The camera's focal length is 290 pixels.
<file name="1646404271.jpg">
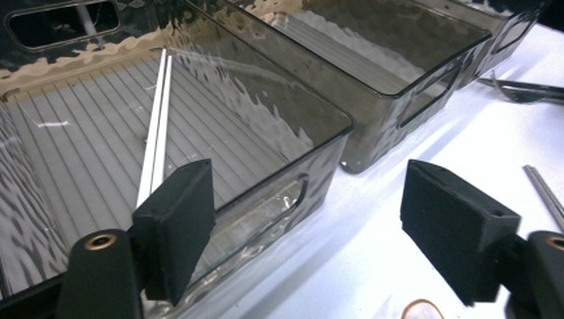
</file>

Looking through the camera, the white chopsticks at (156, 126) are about 23.7 cm away.
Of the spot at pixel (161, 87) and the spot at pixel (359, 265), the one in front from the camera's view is the spot at pixel (359, 265).
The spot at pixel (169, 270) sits 6.7 cm from the camera.
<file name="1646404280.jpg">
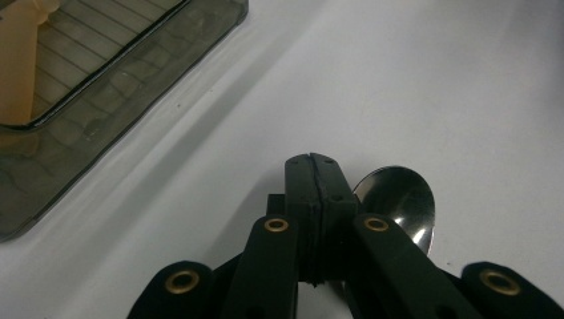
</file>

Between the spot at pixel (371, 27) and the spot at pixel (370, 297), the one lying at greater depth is the spot at pixel (371, 27).
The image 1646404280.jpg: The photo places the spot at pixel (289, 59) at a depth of 14.3 cm.
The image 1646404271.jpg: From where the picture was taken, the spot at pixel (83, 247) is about 6.2 cm away.
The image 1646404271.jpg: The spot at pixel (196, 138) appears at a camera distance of 23.5 cm.
